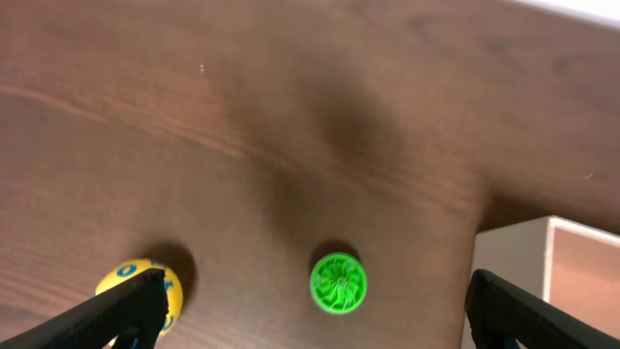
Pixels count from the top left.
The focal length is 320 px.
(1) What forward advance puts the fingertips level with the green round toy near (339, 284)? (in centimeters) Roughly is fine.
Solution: 14 centimeters
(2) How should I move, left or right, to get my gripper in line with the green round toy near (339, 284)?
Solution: right
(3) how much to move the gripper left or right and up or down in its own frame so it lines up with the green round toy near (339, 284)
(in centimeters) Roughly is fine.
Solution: right: 2 centimeters, then down: 14 centimeters
